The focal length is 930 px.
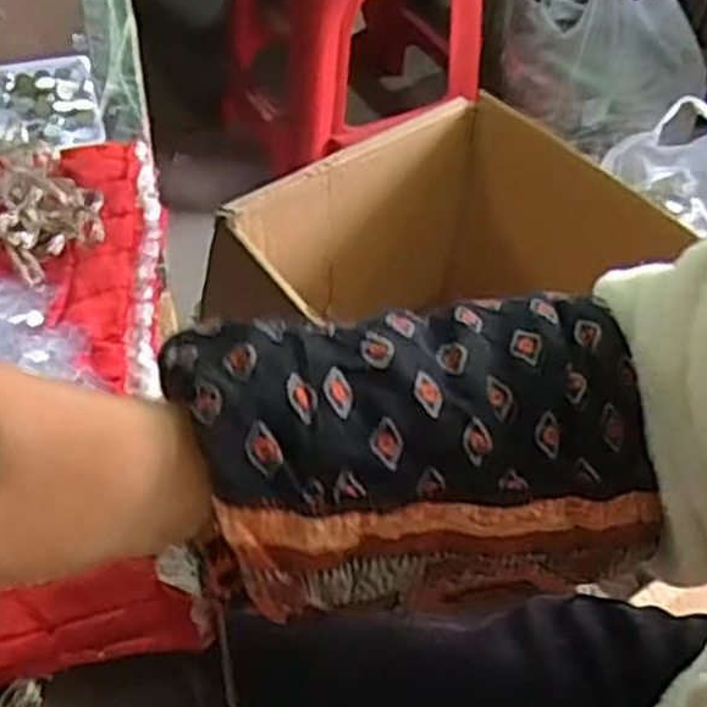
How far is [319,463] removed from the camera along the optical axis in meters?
0.281

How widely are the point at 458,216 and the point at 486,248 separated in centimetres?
4.9

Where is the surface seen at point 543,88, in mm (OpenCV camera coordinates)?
(331, -462, 1633)

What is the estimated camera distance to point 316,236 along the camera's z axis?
3.046 feet

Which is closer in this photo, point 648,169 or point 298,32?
point 648,169

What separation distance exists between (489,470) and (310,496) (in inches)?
2.47

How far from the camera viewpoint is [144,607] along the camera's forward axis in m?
0.354

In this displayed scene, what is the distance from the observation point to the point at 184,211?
1664mm

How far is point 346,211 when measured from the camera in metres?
0.916

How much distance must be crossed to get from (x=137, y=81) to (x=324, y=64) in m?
0.877

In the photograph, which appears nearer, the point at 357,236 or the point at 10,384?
the point at 10,384

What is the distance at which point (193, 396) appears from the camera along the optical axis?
277 millimetres

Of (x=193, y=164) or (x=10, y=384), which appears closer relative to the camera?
(x=10, y=384)

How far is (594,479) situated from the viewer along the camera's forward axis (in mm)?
324

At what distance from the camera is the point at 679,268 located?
33.9 cm

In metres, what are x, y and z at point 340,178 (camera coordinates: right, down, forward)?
(-0.013, -0.168, 0.892)

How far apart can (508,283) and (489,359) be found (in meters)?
0.667

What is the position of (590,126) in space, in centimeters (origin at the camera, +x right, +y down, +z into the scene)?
(40.4, -38.8, 160.4)

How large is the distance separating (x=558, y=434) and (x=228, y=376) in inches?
4.51

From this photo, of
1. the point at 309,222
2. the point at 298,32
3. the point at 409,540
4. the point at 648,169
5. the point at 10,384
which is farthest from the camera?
the point at 298,32

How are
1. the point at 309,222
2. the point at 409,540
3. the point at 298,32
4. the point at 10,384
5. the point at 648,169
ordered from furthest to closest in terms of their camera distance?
the point at 298,32 → the point at 648,169 → the point at 309,222 → the point at 409,540 → the point at 10,384

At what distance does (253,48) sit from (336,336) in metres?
1.434

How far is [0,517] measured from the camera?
0.253 metres
